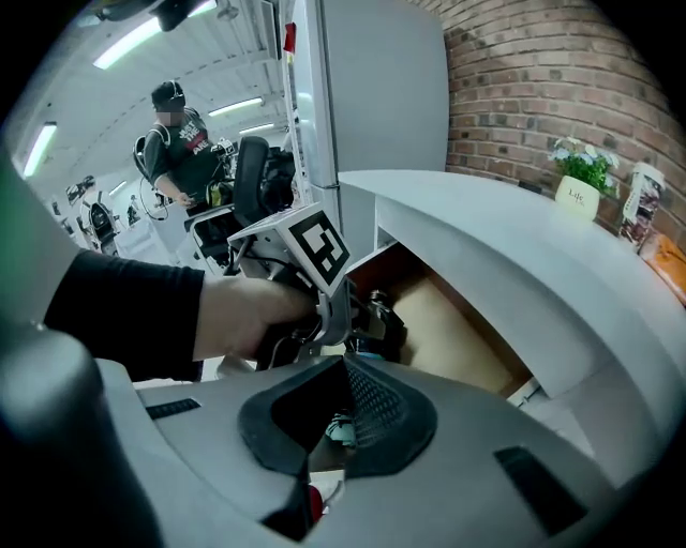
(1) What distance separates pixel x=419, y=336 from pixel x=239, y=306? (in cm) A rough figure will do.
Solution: About 27 centimetres, straight-line.
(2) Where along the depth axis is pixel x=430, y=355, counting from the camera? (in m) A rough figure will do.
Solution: The depth is 0.23 metres.
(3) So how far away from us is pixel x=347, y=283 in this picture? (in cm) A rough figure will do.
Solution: It's 15 centimetres away.
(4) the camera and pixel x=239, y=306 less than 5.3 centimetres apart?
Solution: nope
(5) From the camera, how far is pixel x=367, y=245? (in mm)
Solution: About 662 millimetres.
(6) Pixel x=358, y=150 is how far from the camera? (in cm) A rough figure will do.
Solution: Close to 44 centimetres.
